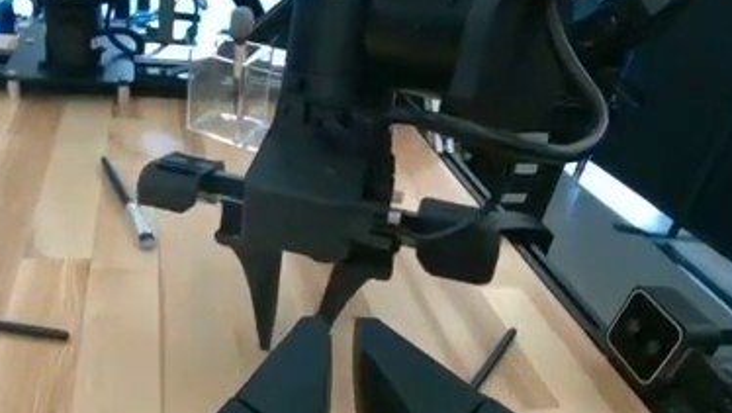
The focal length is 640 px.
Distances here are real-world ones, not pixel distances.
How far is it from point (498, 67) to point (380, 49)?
0.05 meters

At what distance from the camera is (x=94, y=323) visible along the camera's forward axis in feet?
1.15

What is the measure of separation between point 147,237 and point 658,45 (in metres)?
2.52

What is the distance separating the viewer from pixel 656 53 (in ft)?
8.37

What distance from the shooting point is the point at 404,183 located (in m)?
0.59

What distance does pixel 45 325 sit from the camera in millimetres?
340

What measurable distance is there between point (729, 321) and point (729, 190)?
46.7 cm

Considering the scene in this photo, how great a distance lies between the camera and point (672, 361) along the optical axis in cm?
37.0

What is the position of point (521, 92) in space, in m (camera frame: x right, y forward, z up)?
(0.061, 0.266, 0.045)

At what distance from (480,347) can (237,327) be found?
0.497ft

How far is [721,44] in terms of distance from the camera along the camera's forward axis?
231.0cm

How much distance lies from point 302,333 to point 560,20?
0.690ft

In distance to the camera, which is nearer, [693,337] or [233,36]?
[693,337]

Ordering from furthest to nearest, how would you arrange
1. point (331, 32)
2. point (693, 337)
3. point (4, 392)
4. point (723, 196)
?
1. point (723, 196)
2. point (693, 337)
3. point (4, 392)
4. point (331, 32)

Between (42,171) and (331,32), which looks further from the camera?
(42,171)

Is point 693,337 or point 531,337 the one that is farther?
point 531,337

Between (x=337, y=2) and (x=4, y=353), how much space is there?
249 mm

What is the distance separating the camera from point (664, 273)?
232.5 cm

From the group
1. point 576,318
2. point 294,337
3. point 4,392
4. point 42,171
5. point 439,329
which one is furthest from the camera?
point 42,171

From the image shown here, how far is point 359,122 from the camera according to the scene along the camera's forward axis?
10.95 inches

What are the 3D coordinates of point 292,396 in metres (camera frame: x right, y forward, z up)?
(-0.009, 0.073, -0.022)

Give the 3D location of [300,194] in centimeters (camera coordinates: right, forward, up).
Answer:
(-2.8, 26.1, 0.5)

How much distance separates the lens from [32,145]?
1.722 ft
